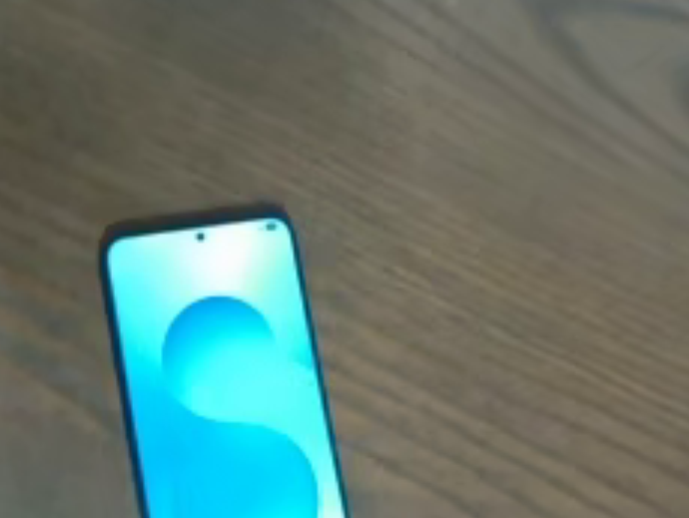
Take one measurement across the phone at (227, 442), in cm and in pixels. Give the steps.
True size ≈ 7.4 cm
Opposite edges: (133, 458), (331, 425)
Size in the image = √((331 - 133)² + (458 - 425)²) = 201 px
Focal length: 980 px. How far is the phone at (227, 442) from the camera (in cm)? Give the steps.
Distance from the camera = focal length × true size / size in the image = 980 × 7.4 / 201 = 36.1 cm
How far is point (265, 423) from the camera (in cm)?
35.4
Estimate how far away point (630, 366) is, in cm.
43.4
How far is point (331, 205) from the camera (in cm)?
39.4
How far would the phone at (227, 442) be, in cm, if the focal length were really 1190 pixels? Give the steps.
Distance from the camera = focal length × true size / size in the image = 1190 × 7.4 / 201 = 43.8 cm
